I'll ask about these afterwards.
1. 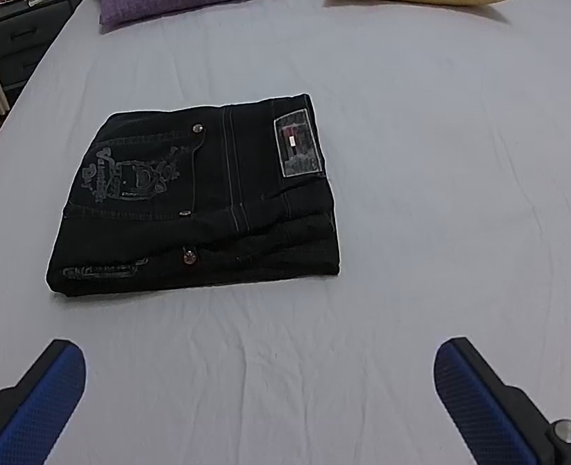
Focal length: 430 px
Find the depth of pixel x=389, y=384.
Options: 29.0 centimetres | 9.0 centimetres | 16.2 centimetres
29.0 centimetres
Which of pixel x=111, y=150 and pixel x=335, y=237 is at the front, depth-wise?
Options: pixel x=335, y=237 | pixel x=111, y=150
pixel x=335, y=237
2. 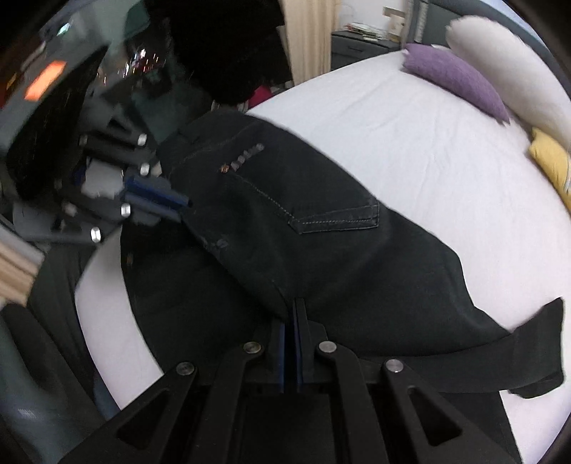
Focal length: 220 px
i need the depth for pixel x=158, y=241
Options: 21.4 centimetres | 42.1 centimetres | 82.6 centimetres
21.4 centimetres
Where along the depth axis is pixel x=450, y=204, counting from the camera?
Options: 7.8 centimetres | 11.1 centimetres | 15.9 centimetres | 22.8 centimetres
22.8 centimetres
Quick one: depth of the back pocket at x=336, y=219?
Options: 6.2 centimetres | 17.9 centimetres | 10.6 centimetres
17.9 centimetres
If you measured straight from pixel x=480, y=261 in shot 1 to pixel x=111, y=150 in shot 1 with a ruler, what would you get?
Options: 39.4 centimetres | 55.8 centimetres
39.4 centimetres
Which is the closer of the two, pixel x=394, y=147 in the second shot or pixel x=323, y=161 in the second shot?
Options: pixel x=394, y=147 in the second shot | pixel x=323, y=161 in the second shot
pixel x=323, y=161 in the second shot
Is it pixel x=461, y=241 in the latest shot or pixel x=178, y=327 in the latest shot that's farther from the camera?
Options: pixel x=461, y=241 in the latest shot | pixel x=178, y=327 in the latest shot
pixel x=461, y=241 in the latest shot
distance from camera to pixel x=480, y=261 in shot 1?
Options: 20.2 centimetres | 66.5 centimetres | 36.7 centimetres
36.7 centimetres
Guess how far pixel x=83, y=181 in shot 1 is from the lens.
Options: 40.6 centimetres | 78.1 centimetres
40.6 centimetres
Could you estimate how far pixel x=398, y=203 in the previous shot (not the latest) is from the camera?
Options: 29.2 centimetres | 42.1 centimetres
42.1 centimetres
